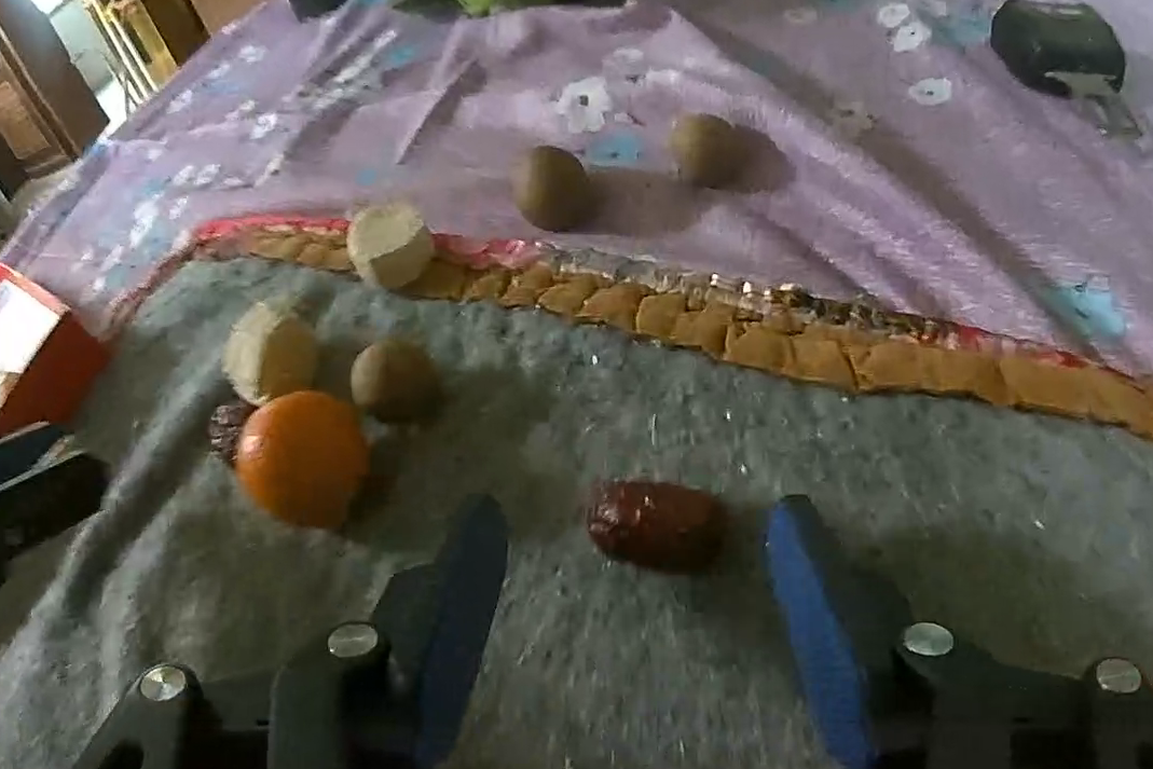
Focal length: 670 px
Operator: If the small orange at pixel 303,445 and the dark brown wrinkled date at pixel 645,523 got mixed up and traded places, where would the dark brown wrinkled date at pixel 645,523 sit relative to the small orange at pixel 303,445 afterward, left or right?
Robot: Left.
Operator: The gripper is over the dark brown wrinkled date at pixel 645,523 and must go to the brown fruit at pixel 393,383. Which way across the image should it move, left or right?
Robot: Left.
